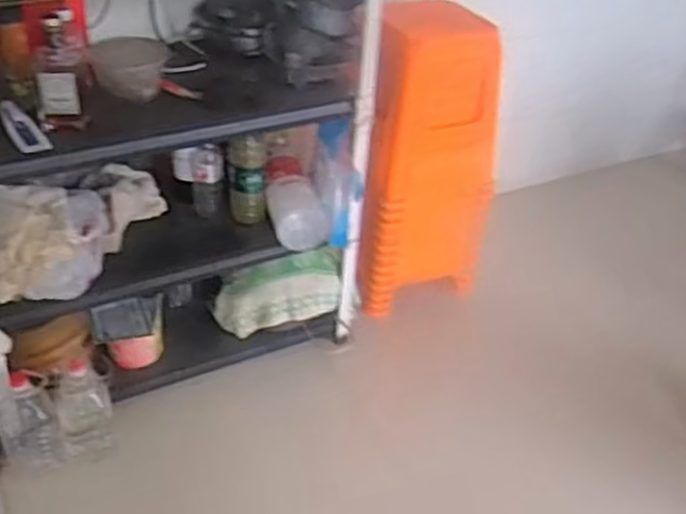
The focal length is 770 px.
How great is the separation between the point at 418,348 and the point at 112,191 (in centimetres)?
103.4

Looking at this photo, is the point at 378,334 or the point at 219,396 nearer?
the point at 219,396

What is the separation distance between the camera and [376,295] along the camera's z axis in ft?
7.341

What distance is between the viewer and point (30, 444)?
1.697 metres

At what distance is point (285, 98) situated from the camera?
173.4cm

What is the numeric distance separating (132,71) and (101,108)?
0.350 ft

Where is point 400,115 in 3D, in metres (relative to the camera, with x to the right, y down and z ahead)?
(0.154, -0.381, 2.074)

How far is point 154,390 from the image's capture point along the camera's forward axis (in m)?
1.932

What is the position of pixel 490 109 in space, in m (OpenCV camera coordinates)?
(0.405, -0.406, 2.120)

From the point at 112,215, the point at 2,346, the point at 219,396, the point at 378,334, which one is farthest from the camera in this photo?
the point at 378,334

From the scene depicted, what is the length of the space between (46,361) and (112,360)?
213 millimetres

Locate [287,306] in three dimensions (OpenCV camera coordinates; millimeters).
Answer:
(-139, 125, 1922)

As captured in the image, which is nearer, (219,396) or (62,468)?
(62,468)

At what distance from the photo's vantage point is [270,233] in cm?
187.0

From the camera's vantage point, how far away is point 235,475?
201.5 cm

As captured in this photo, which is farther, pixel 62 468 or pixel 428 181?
pixel 428 181

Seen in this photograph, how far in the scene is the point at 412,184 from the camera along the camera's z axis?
2174 millimetres

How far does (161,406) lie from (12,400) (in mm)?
395

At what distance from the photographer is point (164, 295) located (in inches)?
76.04

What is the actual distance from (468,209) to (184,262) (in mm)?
860

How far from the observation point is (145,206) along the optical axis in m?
1.868

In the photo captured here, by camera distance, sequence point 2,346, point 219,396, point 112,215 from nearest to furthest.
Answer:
point 2,346
point 112,215
point 219,396

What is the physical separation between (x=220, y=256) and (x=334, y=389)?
0.548 m
